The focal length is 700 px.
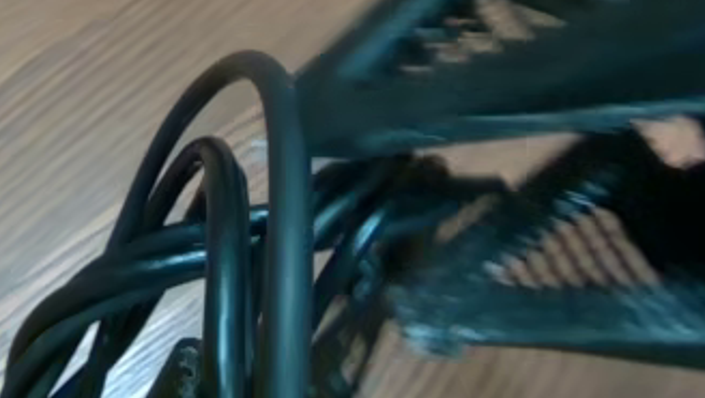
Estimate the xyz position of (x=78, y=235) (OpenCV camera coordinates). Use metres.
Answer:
(-0.152, 0.021, 0.376)

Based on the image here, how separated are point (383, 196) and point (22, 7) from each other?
0.40 metres

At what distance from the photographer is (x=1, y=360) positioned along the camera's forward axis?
0.34 metres

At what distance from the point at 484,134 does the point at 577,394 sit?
1.062 ft

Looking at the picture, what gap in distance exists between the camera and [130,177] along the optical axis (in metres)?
0.40

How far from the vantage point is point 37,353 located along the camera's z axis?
127 millimetres

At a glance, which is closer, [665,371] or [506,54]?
[506,54]

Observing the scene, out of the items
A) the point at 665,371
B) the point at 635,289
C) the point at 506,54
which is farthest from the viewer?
the point at 665,371

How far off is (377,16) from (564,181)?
72 millimetres

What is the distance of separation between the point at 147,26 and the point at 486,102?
396 millimetres

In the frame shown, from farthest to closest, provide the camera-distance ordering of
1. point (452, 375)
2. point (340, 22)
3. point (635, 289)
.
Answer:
point (340, 22)
point (452, 375)
point (635, 289)

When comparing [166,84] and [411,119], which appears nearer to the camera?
[411,119]

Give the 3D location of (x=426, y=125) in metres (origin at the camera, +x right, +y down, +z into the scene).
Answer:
(0.011, -0.011, 0.109)

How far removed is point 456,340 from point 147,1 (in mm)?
385

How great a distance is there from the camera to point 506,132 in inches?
4.20

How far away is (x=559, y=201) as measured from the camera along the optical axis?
17.0cm

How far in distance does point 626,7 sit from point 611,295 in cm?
7.6

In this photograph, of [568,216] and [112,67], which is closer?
[568,216]

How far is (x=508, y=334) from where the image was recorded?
0.16 m

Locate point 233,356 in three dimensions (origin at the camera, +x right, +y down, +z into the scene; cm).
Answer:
(-1.4, 1.9, 8.4)

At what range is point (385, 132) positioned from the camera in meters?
0.11

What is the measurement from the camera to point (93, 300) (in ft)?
0.40

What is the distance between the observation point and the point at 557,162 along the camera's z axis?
0.18 meters
